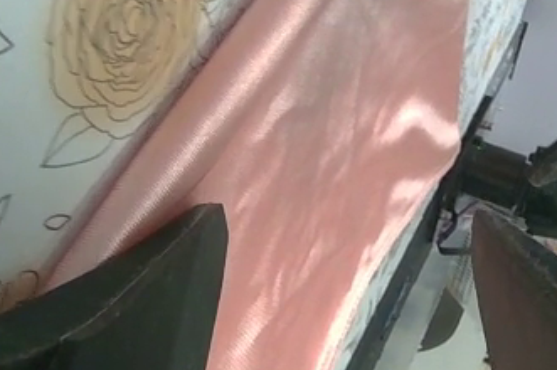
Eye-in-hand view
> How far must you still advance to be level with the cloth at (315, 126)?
0.056 meters.
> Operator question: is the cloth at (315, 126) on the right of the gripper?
No.
